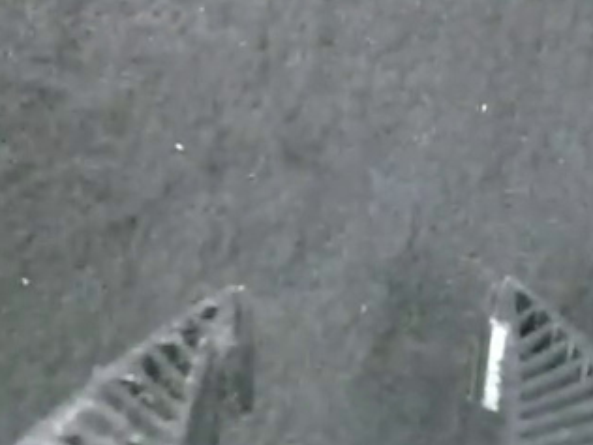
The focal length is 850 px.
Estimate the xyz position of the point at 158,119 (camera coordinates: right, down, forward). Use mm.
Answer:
(-26, -20, 163)

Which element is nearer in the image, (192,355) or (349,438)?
(192,355)

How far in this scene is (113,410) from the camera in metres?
0.101

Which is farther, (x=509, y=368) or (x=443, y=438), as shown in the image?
(x=443, y=438)

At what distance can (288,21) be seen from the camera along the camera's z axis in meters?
0.163

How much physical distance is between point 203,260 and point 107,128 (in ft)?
0.103

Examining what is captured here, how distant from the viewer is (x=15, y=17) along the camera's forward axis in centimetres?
16.8

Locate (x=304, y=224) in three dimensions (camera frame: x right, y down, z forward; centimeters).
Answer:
(0.2, 0.0, 15.7)

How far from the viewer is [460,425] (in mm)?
149

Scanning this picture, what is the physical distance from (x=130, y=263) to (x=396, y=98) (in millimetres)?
58

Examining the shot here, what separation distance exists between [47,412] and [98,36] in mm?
71

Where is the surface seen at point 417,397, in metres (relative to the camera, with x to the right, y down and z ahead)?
(0.021, 0.031, 0.151)

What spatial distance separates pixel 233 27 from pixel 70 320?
6.3 cm

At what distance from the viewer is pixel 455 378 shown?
0.150 metres

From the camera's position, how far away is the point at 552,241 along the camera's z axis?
0.497 feet

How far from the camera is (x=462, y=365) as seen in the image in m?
0.150

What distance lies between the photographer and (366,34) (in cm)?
16.1

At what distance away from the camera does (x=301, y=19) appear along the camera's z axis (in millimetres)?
162

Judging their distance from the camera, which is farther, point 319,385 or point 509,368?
point 319,385

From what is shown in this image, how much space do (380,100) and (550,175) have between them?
0.034 meters
